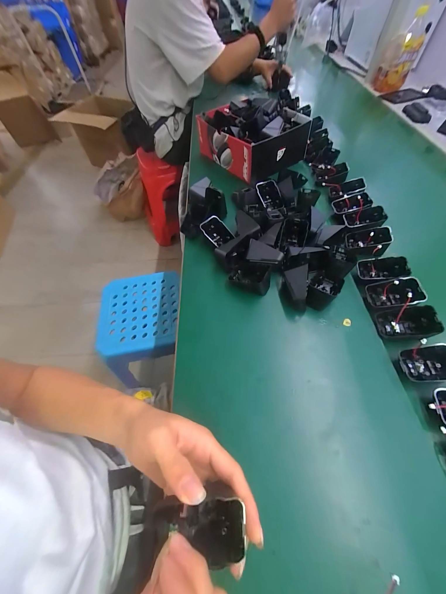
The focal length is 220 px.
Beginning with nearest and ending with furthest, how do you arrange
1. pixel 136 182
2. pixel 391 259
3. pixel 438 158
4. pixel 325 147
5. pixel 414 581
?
pixel 414 581
pixel 391 259
pixel 325 147
pixel 438 158
pixel 136 182

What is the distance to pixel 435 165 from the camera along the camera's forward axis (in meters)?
0.653

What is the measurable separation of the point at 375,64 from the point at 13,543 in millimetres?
1629

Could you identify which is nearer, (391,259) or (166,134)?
(391,259)

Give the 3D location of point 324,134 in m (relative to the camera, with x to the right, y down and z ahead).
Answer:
(0.279, -0.448, 0.616)

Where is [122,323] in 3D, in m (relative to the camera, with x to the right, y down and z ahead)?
(-0.306, 0.081, 0.685)

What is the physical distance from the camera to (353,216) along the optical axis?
43.8 cm

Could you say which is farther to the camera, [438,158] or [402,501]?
[438,158]

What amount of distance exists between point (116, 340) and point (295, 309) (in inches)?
20.65

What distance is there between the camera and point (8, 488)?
0.215 metres

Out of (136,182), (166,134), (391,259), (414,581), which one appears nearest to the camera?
(414,581)

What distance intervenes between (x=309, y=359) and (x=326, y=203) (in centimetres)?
38.1

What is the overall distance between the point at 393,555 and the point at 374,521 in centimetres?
2.5

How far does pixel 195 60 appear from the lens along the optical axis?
763 millimetres

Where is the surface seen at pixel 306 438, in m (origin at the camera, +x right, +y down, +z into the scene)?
(0.100, 0.170, 0.268)

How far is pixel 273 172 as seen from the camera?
566mm

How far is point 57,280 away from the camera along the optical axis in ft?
4.648

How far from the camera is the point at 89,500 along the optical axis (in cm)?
27.2

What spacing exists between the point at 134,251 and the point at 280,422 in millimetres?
1433

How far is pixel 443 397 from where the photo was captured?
268mm

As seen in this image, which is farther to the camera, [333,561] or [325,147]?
[325,147]

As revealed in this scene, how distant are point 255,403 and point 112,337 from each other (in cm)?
50.8

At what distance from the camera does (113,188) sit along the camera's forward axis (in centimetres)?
151.2
